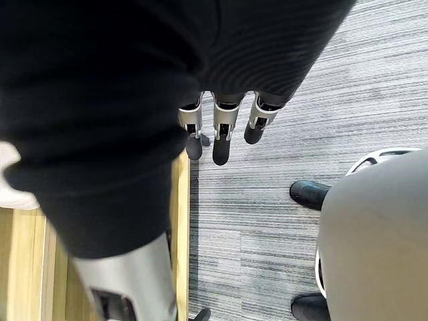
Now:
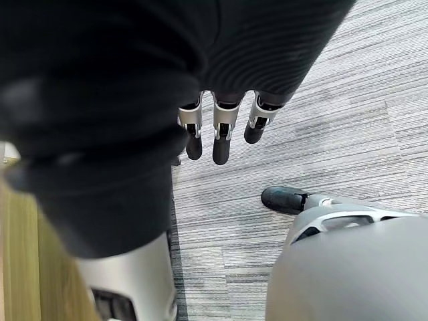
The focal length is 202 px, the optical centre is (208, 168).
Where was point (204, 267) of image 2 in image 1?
[221, 248]
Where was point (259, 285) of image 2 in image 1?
[273, 273]
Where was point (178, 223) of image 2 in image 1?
[200, 203]
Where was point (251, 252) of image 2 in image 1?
[269, 241]
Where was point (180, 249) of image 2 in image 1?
[199, 227]
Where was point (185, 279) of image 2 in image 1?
[200, 256]
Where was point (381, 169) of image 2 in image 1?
hidden
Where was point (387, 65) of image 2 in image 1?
out of view
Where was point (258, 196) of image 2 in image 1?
[286, 188]
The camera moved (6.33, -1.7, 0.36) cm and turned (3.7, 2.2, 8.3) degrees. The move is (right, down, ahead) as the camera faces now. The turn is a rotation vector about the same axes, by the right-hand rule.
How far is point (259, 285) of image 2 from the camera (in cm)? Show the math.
In image 1: (273, 273)
Lens distortion: small
With the camera's turn undone = (273, 273) rotated by (-3.7, -2.2, -8.3) degrees = (282, 278)
Disparity in x = 282 − 259 = 23 px
Pixels from centre = 282 − 208 = 74 px
Depth = (focal length × move right − pixels from centre × move ahead) / disparity = (202 × 6.33 − 74 × 0.36) / 23 = (1278.66 − 26.64) / 23 = 1252.02 / 23 = 54.4 cm
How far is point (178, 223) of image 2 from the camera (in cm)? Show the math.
In image 1: (200, 203)
Lens distortion: small
With the camera's turn undone = (200, 203) rotated by (-3.7, -2.2, -8.3) degrees = (198, 218)
Disparity in x = 198 − 178 = 20 px
Pixels from centre = 198 − 208 = -10 px
Depth = (focal length × move right − pixels from centre × move ahead) / disparity = (202 × 6.33 − (-10) × 0.36) / 20 = (1278.66 − (-3.6)) / 20 = 1282.26 / 20 = 64.1 cm
